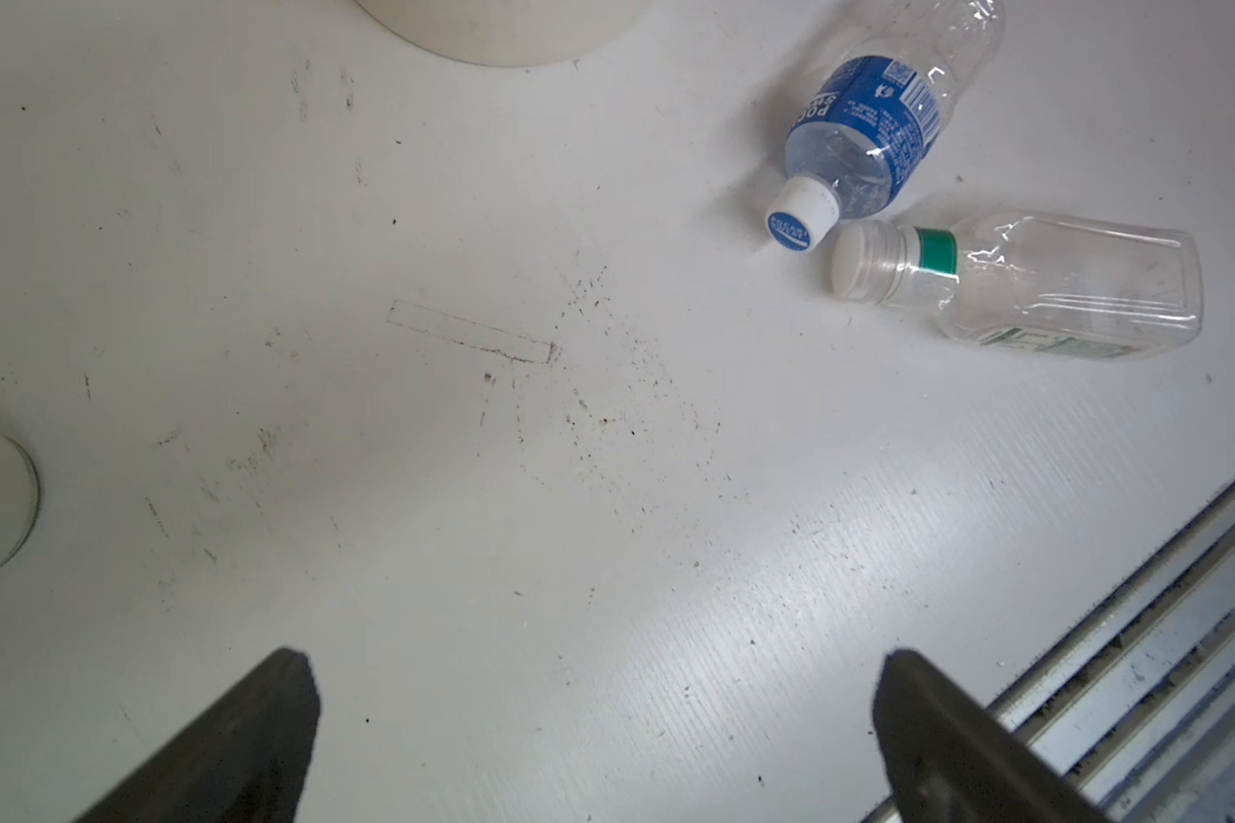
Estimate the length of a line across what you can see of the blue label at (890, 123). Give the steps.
True span ≈ 5.9 cm
Opposite edges: (829, 77), (927, 151)
Span in the image = √((927 − 829)² + (151 − 77)²) = 123 px
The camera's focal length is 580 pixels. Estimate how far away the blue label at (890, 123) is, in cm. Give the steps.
Distance from the camera = focal length × true span ÷ span in the image = 580 × 5.9 ÷ 123 = 27.8 cm
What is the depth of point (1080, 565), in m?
0.312
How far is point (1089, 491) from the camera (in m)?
0.320
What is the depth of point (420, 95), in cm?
31.7
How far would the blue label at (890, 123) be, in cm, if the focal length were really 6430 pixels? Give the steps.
Distance from the camera = focal length × true span ÷ span in the image = 6430 × 5.9 ÷ 123 = 308.4 cm
